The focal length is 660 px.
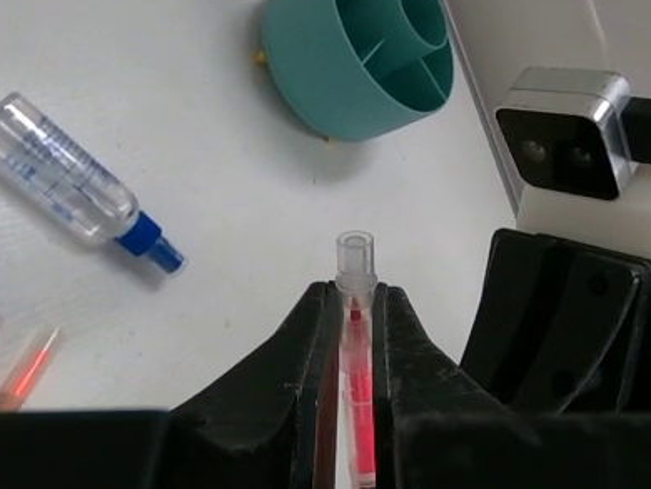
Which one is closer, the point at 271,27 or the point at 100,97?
the point at 100,97

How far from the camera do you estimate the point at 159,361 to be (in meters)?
0.397

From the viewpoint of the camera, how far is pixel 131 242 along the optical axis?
381 millimetres

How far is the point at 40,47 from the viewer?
39.0cm

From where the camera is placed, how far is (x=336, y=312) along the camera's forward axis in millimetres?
125

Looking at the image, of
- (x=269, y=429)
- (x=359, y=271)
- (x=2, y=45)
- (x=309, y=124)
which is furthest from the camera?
(x=309, y=124)

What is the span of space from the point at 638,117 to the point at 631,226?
37 mm

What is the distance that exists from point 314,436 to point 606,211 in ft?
0.579

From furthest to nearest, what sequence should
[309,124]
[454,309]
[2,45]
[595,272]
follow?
[454,309]
[309,124]
[2,45]
[595,272]

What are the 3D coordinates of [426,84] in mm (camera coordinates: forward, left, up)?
(515, -81, 128)

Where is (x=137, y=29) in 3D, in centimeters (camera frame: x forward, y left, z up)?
(44.1, 12.4, 14.3)

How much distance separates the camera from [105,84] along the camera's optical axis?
16.31 inches

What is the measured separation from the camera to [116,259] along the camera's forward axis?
39.3 cm

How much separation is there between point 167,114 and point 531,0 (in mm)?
503

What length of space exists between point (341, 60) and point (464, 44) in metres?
0.423

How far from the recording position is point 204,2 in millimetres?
488

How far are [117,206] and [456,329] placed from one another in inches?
14.26

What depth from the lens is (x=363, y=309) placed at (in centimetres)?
13.8

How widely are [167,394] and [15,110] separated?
17.7 cm

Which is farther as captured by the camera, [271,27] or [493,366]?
[271,27]

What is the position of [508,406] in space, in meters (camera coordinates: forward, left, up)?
(0.199, -0.057, -0.050)

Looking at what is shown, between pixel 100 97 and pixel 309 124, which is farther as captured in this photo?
pixel 309 124

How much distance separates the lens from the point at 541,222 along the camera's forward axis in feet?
0.772
